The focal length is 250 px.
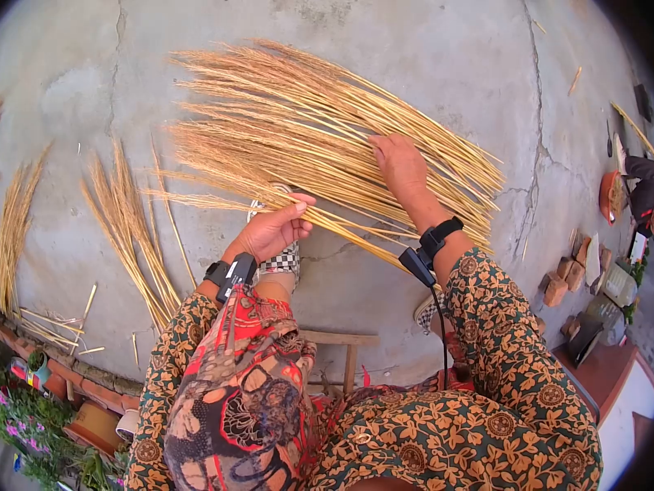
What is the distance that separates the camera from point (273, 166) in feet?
1.380

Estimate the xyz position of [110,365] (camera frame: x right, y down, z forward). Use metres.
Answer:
(-0.781, 0.434, 0.581)

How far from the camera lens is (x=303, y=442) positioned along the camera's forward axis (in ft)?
0.520

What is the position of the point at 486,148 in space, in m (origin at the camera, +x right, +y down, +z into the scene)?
(0.386, -0.234, 0.486)

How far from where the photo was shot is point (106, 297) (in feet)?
1.588

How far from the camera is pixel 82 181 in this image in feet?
1.128

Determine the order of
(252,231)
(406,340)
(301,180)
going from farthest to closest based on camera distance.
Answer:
(406,340), (301,180), (252,231)

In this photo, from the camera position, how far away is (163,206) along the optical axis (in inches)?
16.76

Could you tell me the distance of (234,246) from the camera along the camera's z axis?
0.363 metres

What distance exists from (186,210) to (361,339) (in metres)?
0.522

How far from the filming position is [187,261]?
1.590ft

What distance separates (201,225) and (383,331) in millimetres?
522

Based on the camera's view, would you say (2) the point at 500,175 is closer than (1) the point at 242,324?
No

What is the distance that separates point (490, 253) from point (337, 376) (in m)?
0.580

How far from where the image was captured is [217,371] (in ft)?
0.551

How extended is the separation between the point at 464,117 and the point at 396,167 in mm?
276

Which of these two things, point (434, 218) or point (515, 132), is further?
point (515, 132)

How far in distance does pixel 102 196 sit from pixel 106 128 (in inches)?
5.95

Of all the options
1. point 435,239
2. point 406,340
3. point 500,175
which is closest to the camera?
point 435,239

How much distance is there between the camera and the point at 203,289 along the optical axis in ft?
1.012

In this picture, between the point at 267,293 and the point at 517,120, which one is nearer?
the point at 267,293

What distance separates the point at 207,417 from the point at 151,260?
46.3 centimetres

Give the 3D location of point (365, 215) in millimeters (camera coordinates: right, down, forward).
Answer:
(78, -60, 504)
